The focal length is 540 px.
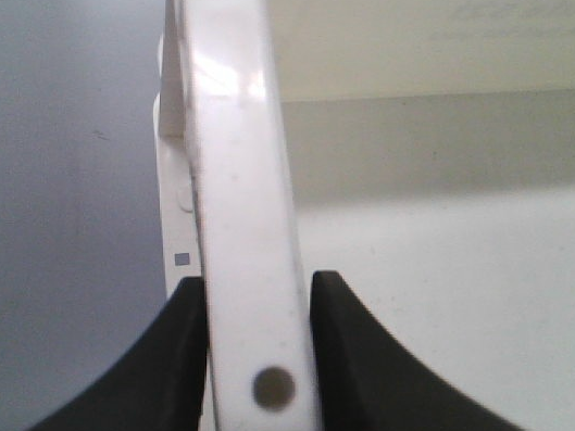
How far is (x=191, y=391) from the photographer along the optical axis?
91mm

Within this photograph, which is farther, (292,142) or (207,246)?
(292,142)

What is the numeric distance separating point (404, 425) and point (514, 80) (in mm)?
335

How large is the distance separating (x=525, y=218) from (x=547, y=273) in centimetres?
3.5

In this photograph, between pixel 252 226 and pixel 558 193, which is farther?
pixel 558 193

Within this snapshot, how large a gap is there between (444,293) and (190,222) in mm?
162

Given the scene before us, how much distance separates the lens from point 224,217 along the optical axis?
0.10 meters

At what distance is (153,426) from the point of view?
2.62 inches

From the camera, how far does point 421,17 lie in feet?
0.78

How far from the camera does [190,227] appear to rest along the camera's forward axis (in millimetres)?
347

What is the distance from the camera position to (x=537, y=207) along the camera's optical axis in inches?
14.01

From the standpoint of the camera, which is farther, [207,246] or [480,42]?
[480,42]

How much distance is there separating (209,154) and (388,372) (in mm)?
48

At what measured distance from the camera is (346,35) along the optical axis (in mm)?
249

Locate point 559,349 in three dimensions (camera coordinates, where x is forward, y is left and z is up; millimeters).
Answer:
(334, -160, -78)

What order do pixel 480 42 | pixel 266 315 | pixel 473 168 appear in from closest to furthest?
1. pixel 266 315
2. pixel 480 42
3. pixel 473 168

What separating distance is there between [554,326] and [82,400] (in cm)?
32.6

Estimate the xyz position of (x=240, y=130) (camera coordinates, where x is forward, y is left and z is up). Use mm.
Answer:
(100, 9, 16)

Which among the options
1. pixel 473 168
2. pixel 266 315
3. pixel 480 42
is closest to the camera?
pixel 266 315

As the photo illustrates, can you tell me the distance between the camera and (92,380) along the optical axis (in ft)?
1.94

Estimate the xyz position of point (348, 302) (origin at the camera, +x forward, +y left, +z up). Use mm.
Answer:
(104, -11, -16)

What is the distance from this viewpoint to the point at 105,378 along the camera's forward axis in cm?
7.9

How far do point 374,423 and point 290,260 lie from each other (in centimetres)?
3.3
